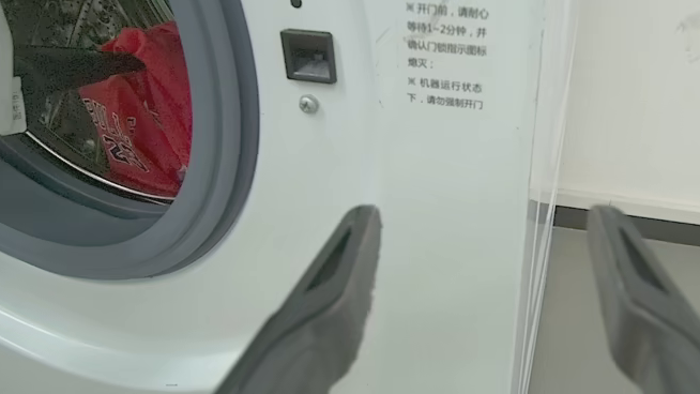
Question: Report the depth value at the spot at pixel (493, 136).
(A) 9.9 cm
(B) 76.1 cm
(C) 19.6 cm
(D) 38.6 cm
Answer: (C) 19.6 cm

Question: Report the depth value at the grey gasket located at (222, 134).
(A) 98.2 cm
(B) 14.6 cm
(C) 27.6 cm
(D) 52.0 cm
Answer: (C) 27.6 cm

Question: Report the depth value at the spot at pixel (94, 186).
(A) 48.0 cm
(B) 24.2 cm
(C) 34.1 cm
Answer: (A) 48.0 cm

